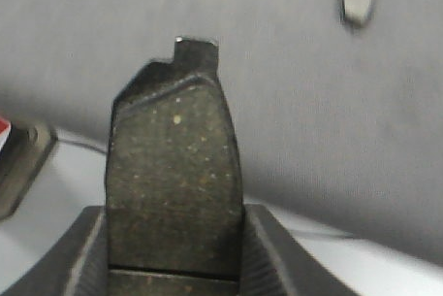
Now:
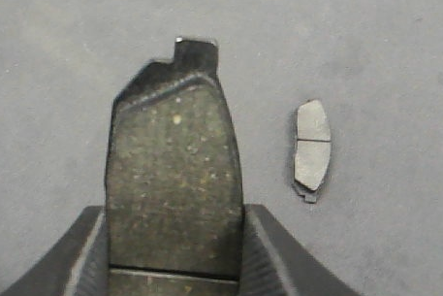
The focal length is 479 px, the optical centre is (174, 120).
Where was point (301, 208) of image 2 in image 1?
[349, 34]
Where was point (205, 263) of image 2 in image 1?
moved
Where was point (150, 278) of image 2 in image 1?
moved
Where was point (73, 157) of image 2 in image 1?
[150, 8]
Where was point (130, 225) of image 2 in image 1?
moved
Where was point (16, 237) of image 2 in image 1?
[109, 66]
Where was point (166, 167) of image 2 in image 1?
moved
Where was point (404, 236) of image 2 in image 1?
[436, 49]
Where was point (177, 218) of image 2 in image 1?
moved
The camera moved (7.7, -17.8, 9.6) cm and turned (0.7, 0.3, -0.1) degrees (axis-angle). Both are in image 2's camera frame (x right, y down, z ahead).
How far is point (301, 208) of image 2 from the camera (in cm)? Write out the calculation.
In image 1: (349, 34)
Lens distortion: small
With the camera's turn undone = (349, 34) rotated by (-0.7, -0.3, 0.1) degrees = (346, 40)
Shift in y = 40 − 208 = -168 px
Pixels from centre = 40 − 120 = -80 px
Depth = (focal length × move down − pixels from centre × move ahead) / shift = (479 × (-17.8) − (-80) × 9.6) / (-168) = (-8526.2 − (-768)) / (-168) = -7758.2 / (-168) = 46.2 cm
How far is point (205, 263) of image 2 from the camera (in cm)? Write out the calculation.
In image 1: it moved, so can't triangulate
Estimated depth ≈ 11.9 cm
